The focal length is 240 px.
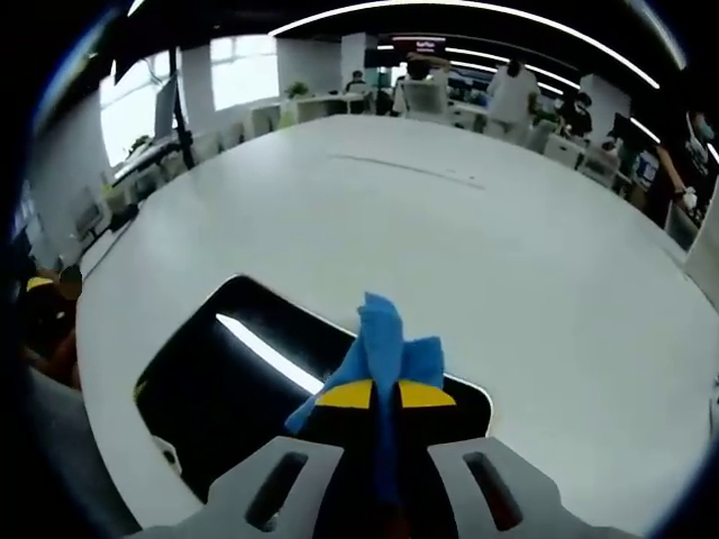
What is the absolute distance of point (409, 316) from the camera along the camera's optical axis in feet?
0.562

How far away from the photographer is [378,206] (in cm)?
28.4

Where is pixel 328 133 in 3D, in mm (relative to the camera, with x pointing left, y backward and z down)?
(133, -631, -438)

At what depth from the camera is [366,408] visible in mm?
80

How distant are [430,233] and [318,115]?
4.160m

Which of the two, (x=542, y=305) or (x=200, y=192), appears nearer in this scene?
(x=542, y=305)

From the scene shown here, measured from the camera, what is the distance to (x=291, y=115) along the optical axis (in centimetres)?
300.2

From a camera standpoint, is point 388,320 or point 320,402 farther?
point 388,320

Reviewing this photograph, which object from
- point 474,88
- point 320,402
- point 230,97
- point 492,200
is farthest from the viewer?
point 474,88

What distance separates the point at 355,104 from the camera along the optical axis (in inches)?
135.44

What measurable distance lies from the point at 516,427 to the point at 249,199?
1.308ft

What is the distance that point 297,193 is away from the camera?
0.313 meters

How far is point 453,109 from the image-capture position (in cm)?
196.0

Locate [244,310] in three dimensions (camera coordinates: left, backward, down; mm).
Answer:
(98, -164, 27)

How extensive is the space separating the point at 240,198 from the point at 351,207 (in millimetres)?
184

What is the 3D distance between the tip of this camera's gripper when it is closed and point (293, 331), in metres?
0.071

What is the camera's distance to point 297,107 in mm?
2886

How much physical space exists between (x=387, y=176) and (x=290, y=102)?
12.583 feet

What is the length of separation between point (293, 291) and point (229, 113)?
17.892ft

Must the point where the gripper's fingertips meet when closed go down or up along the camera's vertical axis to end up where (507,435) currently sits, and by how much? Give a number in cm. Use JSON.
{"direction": "down", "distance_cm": 4.3}

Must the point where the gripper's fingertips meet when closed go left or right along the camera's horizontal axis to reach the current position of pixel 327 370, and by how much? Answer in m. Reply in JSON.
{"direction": "left", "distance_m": 0.038}

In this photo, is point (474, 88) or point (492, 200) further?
point (474, 88)

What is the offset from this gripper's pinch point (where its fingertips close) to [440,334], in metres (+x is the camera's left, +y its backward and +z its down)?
(-0.038, -0.032, -0.014)

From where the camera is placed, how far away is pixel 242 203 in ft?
0.982

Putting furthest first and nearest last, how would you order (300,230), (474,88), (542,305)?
1. (474,88)
2. (300,230)
3. (542,305)

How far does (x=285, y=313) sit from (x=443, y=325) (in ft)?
0.374

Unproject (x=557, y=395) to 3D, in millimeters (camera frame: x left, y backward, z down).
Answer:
(-135, -116, 87)
